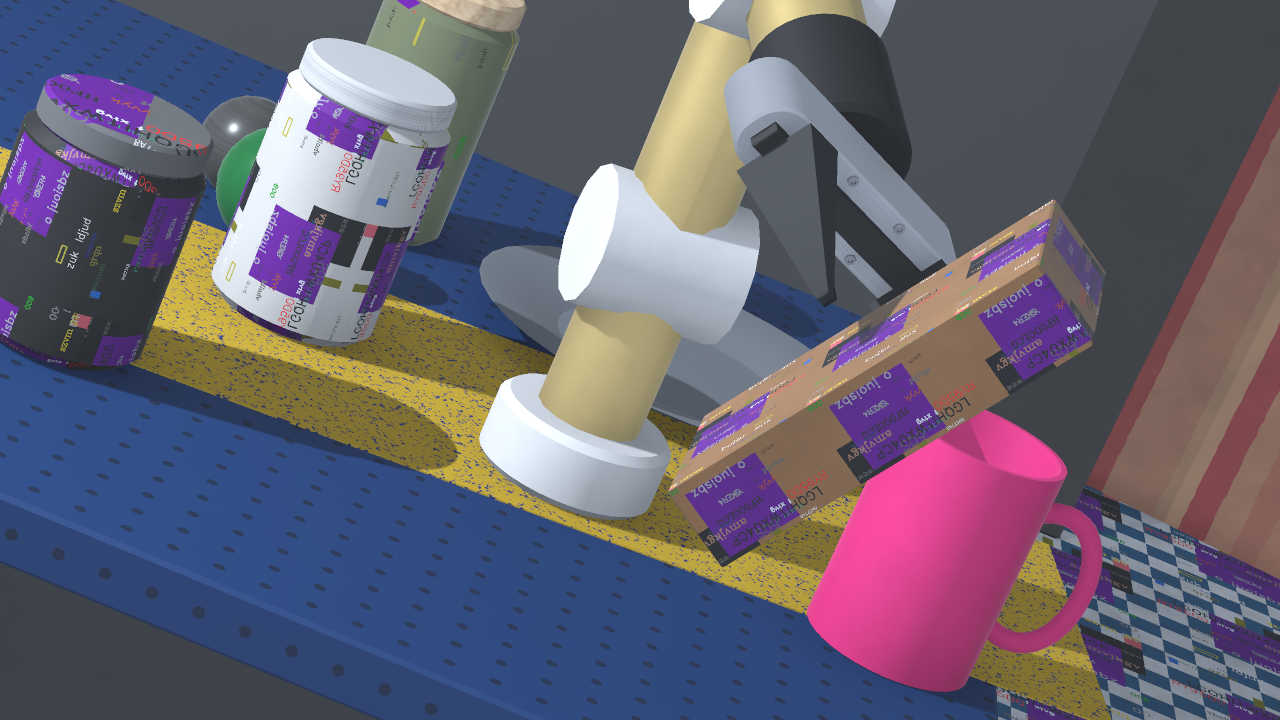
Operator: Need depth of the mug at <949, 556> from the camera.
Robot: Approx. 1.61m.
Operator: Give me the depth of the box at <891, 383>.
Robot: Approx. 1.32m.
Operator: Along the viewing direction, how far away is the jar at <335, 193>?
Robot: Approx. 1.70m.
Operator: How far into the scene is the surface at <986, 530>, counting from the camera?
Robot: Approx. 1.61m.
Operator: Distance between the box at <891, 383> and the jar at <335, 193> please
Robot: Approx. 0.45m.
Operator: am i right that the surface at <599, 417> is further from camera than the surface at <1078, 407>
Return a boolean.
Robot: False
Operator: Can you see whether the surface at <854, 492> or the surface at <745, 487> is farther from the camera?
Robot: The surface at <854, 492>.
